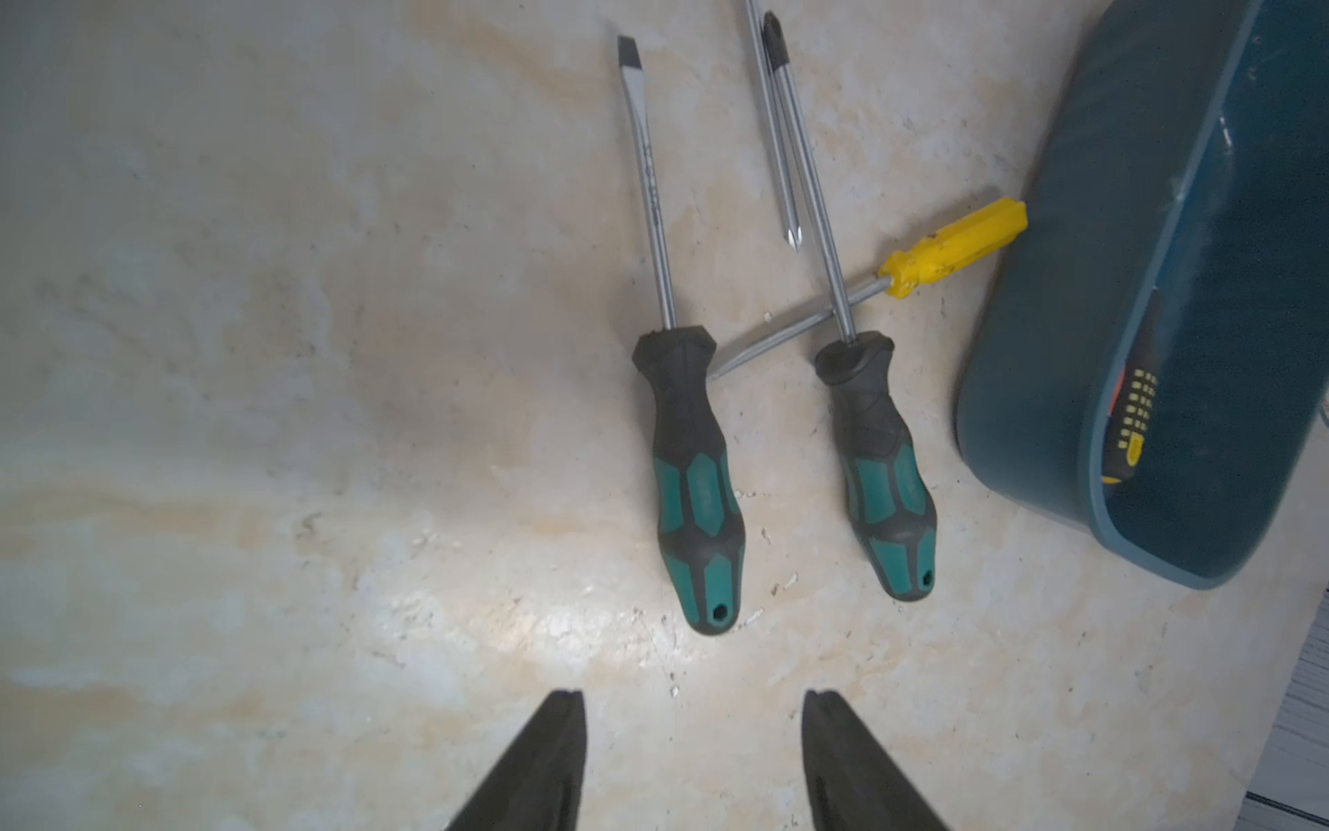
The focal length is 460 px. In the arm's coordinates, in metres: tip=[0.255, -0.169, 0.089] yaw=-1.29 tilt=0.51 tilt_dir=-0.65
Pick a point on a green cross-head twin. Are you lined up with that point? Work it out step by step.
Green cross-head twin: at (880, 461)
Where the gripper would land: (590, 554)
Offset right in the image ≈ 0.105 m
Offset up in the image ≈ 0.027 m
Image right, in the arm's axes = (cos(yaw), sin(yaw)) = (cos(-1.29), sin(-1.29)) = (0.277, -0.961)
Image up, in the arm's axes = (-sin(yaw), cos(yaw)) = (0.961, 0.277)
Move = offset right × image right + offset up × image up = 0.105 × (0.277, -0.961) + 0.027 × (0.961, 0.277) = (0.055, -0.093) m
New position = tip + move = (0.255, -0.169) + (0.055, -0.093) = (0.310, -0.262) m
Length of the move = √(0.055² + (-0.093)²) = 0.108 m
Lined up (within 0.02 m)? 0.108 ≥ 0.02, so no
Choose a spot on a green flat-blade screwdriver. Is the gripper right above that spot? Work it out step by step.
Green flat-blade screwdriver: at (692, 467)
Where the gripper would land: (590, 554)
Offset right in the image ≈ 0.028 m
Offset up in the image ≈ 0.032 m
Image right, in the arm's axes = (cos(yaw), sin(yaw)) = (cos(-1.29), sin(-1.29)) = (0.277, -0.961)
Image up, in the arm's axes = (-sin(yaw), cos(yaw)) = (0.961, 0.277)
Move = offset right × image right + offset up × image up = 0.028 × (0.277, -0.961) + 0.032 × (0.961, 0.277) = (0.039, -0.018) m
New position = tip + move = (0.255, -0.169) + (0.039, -0.018) = (0.294, -0.187) m
Length of the move = √(0.039² + (-0.018)²) = 0.043 m
Lined up (within 0.02 m)? 0.043 ≥ 0.02, so no
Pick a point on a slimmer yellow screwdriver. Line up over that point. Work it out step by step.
Slimmer yellow screwdriver: at (948, 245)
Where the gripper would land: (590, 554)
Offset right in the image ≈ 0.143 m
Offset up in the image ≈ 0.105 m
Image right, in the arm's axes = (cos(yaw), sin(yaw)) = (cos(-1.29), sin(-1.29)) = (0.277, -0.961)
Image up, in the arm's axes = (-sin(yaw), cos(yaw)) = (0.961, 0.277)
Move = offset right × image right + offset up × image up = 0.143 × (0.277, -0.961) + 0.105 × (0.961, 0.277) = (0.141, -0.108) m
New position = tip + move = (0.255, -0.169) + (0.141, -0.108) = (0.396, -0.277) m
Length of the move = √(0.141² + (-0.108)²) = 0.178 m
Lined up to begin with (within 0.02 m)? 0.178 ≥ 0.02, so no
